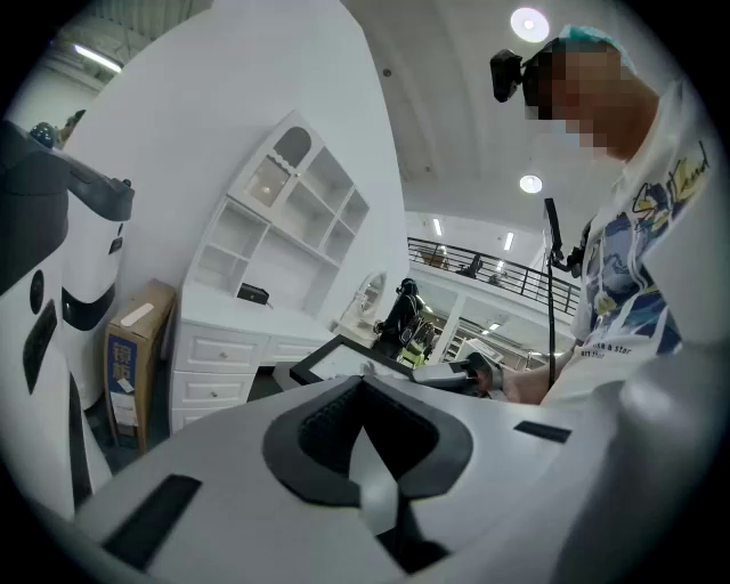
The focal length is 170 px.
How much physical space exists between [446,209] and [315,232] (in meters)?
4.833

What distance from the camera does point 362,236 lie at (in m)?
1.854

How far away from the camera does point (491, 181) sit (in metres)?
3.470

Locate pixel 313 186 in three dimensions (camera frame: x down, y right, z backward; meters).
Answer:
(-0.823, -0.390, -1.197)

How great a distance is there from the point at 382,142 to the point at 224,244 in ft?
6.230

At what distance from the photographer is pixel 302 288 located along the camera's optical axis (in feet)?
4.890

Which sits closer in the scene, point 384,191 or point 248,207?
point 248,207

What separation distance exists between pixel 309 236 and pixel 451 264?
15.466 feet

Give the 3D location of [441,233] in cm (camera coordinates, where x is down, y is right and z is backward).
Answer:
(-192.9, 260.0, -523.1)

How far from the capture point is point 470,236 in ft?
15.971

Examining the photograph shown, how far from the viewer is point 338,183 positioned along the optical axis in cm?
126.6

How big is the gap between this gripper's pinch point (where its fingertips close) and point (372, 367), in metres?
0.128

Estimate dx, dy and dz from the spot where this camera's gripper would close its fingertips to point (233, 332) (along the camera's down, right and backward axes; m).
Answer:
(0.109, -0.523, -0.471)

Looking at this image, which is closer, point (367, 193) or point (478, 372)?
point (478, 372)

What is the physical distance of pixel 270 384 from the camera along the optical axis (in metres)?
1.503

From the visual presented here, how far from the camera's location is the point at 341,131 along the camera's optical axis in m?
1.159

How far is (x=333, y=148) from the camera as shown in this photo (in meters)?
1.178

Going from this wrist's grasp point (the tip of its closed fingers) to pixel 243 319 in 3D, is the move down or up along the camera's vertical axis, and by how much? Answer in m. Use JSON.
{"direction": "down", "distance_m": 0.077}

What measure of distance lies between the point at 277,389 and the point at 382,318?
1969mm

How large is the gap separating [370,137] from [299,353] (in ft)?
6.741

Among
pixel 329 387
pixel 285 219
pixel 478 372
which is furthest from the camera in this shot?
pixel 285 219

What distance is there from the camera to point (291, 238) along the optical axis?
3.569 feet

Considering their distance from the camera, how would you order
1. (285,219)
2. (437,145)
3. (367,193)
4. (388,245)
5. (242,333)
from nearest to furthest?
1. (242,333)
2. (285,219)
3. (367,193)
4. (388,245)
5. (437,145)

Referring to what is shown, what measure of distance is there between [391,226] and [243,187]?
190.6cm

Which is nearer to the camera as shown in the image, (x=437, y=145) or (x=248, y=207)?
(x=248, y=207)

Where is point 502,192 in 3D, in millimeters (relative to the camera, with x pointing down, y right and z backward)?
(-2709, 3785, -3538)

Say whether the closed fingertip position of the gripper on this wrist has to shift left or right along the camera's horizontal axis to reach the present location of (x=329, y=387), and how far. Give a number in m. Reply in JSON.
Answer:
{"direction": "left", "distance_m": 0.027}
